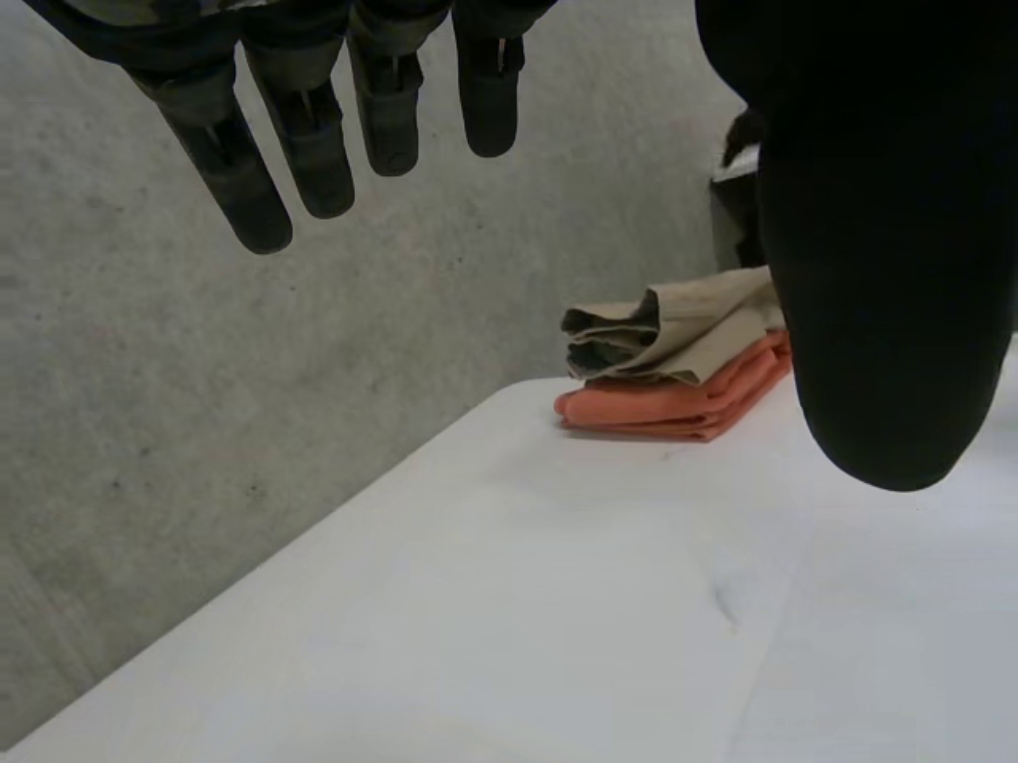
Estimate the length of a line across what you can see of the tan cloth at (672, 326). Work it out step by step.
True size ≈ 8.8 cm
Endpoints: (664, 284), (684, 381)
Apparent size = sqrt((684 - 664)^2 + (381 - 284)^2) = 99 px
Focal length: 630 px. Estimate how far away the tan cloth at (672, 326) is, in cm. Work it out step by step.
Depth = focal length * true size / apparent size = 630 * 8.8 / 99 = 56.0 cm
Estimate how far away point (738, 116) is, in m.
1.726
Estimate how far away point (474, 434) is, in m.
0.834
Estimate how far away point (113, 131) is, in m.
0.603
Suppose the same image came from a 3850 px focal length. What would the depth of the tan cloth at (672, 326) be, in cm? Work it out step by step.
Depth = focal length * true size / apparent size = 3850 * 8.8 / 99 = 342.2 cm
